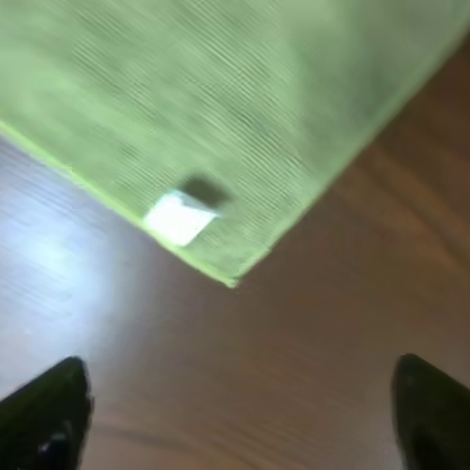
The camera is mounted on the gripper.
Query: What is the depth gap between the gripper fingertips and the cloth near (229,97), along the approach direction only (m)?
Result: 0.128
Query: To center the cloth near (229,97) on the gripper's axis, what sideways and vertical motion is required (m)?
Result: left by 0.004 / up by 0.048
